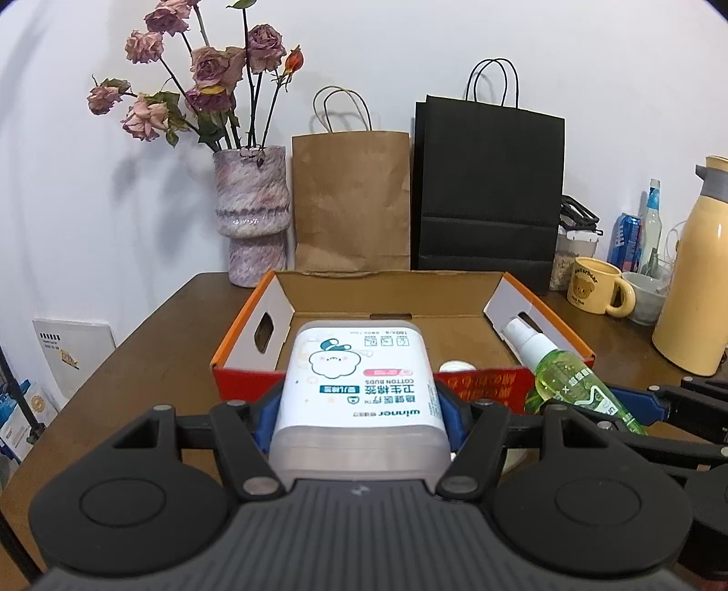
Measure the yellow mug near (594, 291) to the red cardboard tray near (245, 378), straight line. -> 555 mm or so.
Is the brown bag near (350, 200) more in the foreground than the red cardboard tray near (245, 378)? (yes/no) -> No.
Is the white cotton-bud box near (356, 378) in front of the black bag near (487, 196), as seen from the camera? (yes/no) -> Yes.
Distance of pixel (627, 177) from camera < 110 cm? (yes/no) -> Yes.
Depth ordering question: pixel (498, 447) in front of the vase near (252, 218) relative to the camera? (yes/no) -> Yes.
